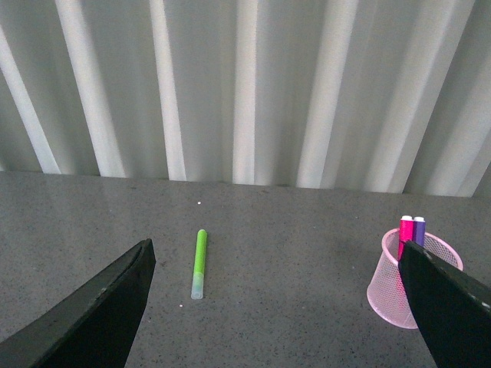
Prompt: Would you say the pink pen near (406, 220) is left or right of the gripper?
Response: right

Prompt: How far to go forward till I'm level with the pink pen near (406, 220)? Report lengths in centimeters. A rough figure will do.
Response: 23 cm

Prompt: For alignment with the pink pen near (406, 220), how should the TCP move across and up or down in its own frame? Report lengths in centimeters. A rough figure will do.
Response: 19 cm right and 15 cm down

